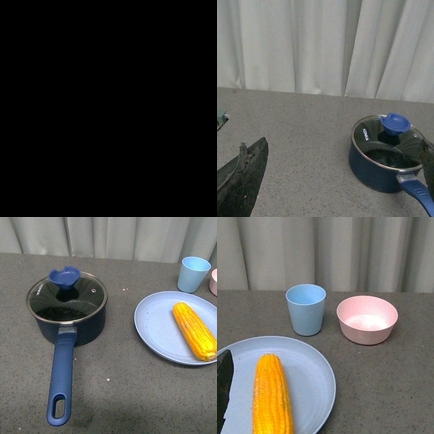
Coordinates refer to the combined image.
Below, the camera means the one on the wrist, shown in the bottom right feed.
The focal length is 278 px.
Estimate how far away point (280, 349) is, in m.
0.502
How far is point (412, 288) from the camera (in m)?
0.731
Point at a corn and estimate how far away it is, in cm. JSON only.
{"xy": [273, 403], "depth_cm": 35.8}
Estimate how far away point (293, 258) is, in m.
0.670
